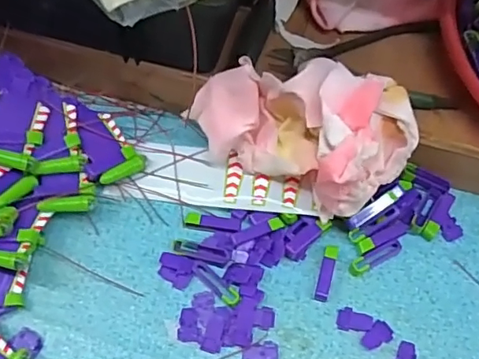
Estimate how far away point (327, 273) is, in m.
0.41
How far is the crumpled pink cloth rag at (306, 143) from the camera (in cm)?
39.9
